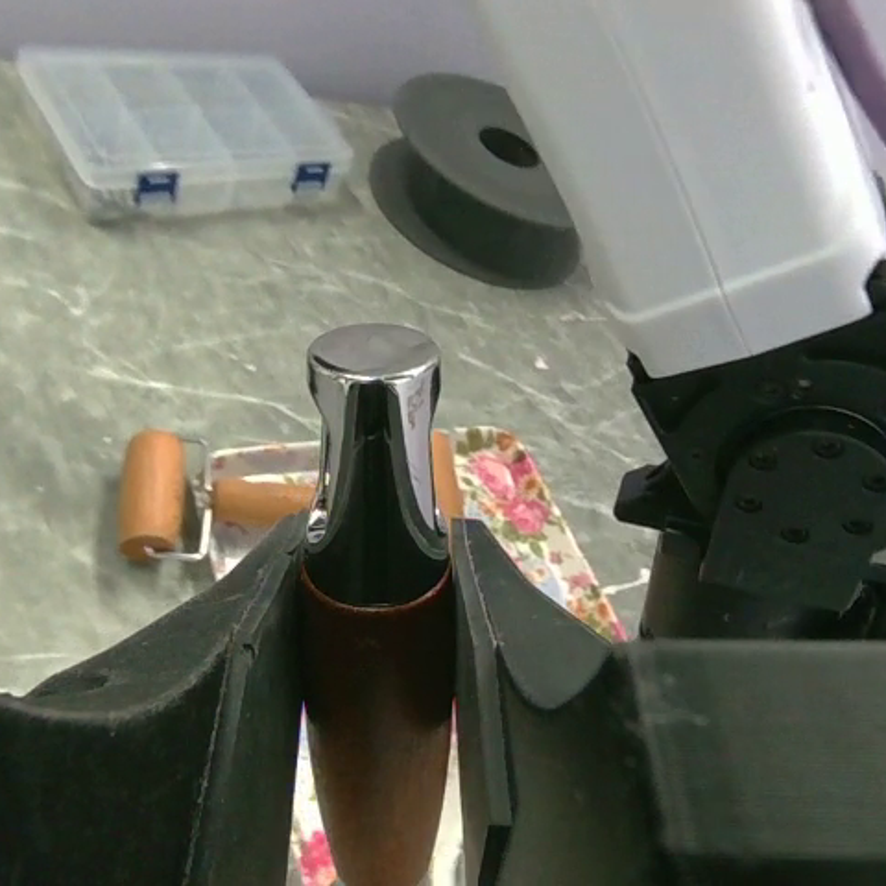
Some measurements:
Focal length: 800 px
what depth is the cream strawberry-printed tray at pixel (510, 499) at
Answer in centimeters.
50.1 centimeters.
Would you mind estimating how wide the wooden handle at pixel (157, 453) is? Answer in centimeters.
2.8 centimeters.
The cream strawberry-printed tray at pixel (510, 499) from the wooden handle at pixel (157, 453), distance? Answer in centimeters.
21.8 centimeters.
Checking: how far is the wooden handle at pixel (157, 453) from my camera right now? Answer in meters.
0.388 meters.
